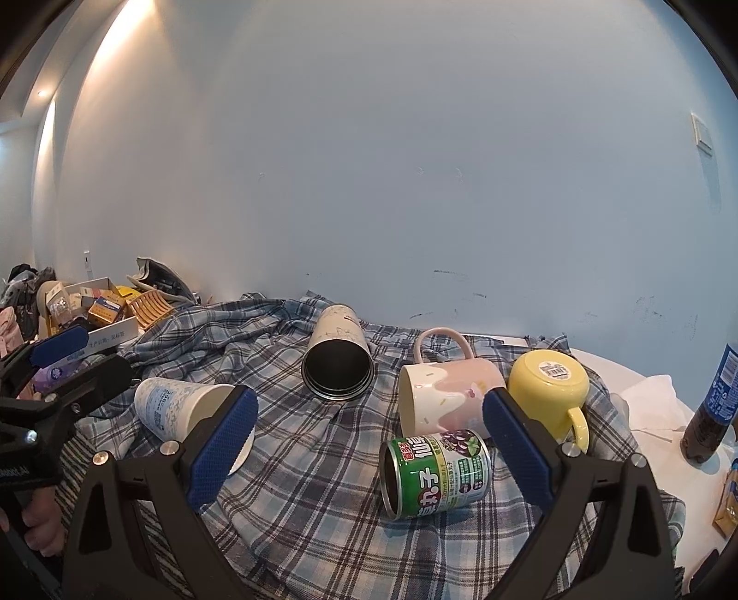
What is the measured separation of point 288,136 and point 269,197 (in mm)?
130

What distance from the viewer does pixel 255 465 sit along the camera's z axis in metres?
0.229

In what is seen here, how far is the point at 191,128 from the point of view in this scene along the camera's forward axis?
49.1 centimetres

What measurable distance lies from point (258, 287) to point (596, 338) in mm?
731

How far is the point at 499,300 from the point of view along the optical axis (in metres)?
0.475

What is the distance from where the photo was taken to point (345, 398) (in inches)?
13.07

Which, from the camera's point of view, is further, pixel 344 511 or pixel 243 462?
pixel 243 462

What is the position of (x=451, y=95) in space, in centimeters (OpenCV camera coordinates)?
(14.3, -36.2, 36.7)

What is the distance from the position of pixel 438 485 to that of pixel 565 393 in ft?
0.434

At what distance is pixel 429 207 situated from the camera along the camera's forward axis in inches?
17.76

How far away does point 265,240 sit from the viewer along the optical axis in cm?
54.8

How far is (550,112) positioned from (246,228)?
64.0cm

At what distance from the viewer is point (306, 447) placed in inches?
10.02

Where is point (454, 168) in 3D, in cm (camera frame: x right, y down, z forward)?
(14.4, -23.4, 41.6)

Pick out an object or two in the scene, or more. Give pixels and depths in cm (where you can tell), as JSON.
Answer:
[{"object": "green tin can", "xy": [437, 471], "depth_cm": 16.4}, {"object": "yellow cup", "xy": [548, 388], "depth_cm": 19.8}, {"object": "cola bottle", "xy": [712, 406]}, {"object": "pink mug", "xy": [447, 393], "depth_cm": 22.7}, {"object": "cream steel tumbler", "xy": [336, 356], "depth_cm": 35.2}]

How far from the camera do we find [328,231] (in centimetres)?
51.0

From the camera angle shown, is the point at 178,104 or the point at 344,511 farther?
the point at 178,104
